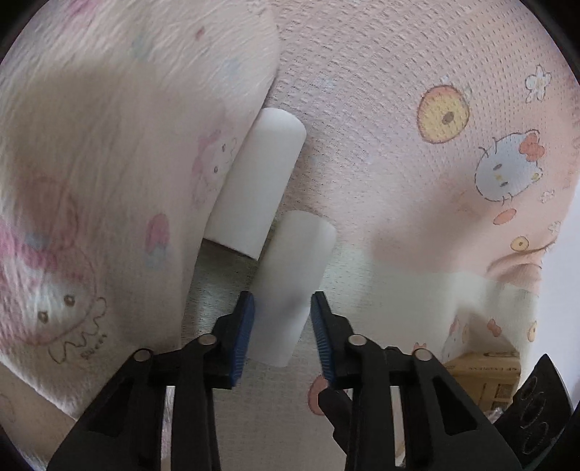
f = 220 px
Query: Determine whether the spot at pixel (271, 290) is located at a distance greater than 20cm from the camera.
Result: Nope
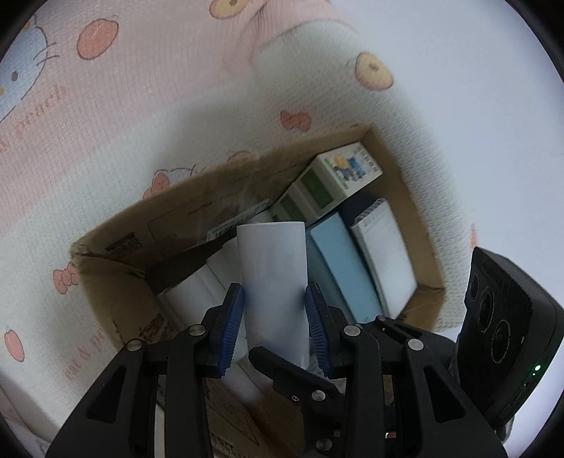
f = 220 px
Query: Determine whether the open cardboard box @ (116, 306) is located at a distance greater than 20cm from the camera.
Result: Nope
